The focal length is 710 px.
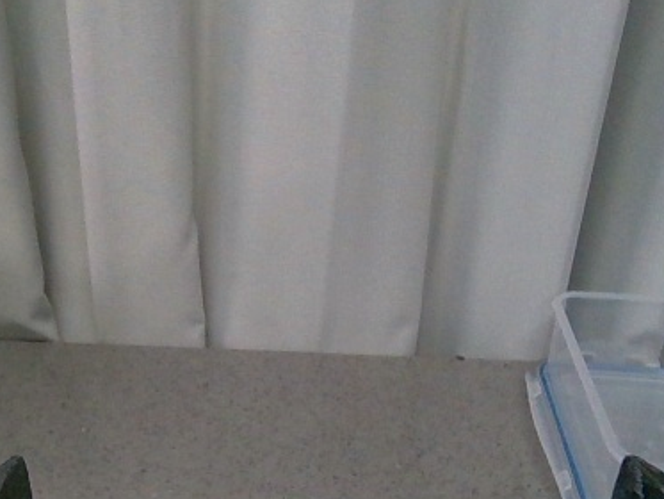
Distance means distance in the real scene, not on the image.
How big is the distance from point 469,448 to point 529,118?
0.255m

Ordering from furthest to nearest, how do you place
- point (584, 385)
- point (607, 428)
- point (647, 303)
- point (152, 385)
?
point (647, 303)
point (152, 385)
point (584, 385)
point (607, 428)

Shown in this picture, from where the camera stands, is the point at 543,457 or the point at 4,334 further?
the point at 4,334

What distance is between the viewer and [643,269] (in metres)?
0.639

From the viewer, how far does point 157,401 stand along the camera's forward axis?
56.9 cm

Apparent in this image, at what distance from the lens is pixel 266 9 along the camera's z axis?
523 mm

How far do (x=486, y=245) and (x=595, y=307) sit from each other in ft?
0.362

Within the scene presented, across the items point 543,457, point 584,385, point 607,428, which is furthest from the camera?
point 543,457

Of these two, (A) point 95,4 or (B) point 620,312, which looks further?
(B) point 620,312

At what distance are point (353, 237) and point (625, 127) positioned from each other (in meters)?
0.230

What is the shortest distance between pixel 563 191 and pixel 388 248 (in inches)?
5.65

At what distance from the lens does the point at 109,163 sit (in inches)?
21.65

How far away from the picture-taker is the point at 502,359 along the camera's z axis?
663 mm

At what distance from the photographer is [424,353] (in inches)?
26.33

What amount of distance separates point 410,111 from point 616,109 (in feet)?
0.546

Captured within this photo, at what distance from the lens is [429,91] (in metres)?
0.560

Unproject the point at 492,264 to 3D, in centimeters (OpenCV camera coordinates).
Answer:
(13.5, 1.4, 62.7)

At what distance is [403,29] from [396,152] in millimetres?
91

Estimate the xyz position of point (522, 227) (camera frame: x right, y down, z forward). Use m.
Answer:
(0.155, -0.017, 0.609)

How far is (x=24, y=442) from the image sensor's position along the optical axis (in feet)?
1.678

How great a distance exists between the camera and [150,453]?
51.1 centimetres

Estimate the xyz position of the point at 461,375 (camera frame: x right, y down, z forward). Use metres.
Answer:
(0.113, 0.111, 0.633)

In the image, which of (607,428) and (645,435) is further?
(645,435)
